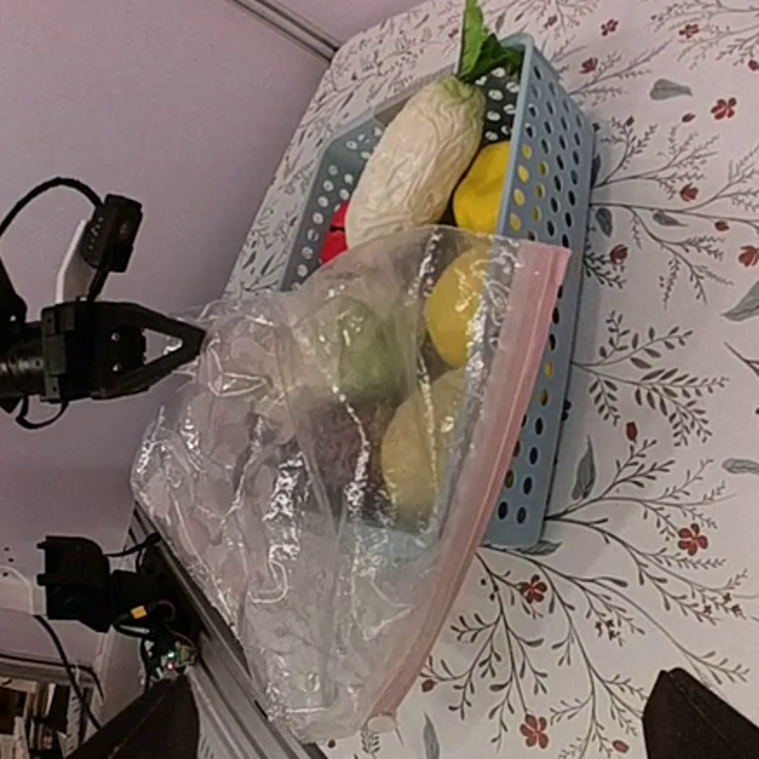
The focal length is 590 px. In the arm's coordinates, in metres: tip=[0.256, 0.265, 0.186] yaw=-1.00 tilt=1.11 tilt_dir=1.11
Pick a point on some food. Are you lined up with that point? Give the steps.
Food: pixel (476, 202)
Going straight down, the gripper lands at: (734, 656)
Gap right in the image: about -0.069 m
Gap up in the image: about 0.246 m
Image right, in the arm's axes = (cos(yaw), sin(yaw)) = (cos(-1.00), sin(-1.00)) = (0.540, -0.841)
Image up, in the arm's axes = (-sin(yaw), cos(yaw)) = (0.841, 0.540)
Move = gap right * image right + gap up * image up = -0.069 * (0.540, -0.841) + 0.246 * (0.841, 0.540) = (0.170, 0.191) m
Goal = tip + move = (0.256, 0.265) + (0.170, 0.191) = (0.426, 0.456) m
Distance to move = sqrt(0.170^2 + 0.191^2) = 0.256 m
Lined up (within 0.02 m)? 0.256 >= 0.02, so no
